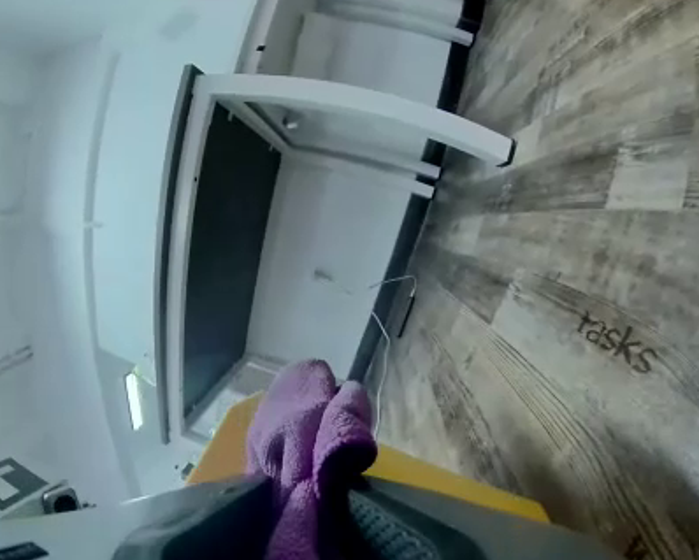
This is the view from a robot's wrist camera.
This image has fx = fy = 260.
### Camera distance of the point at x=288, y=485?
Approx. 74 mm.

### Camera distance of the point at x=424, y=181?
Approx. 1252 mm.

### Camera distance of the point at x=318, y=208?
Approx. 1303 mm.

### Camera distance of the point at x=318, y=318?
Approx. 1400 mm.

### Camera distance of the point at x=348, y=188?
Approx. 1281 mm.

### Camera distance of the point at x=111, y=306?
Approx. 1483 mm.

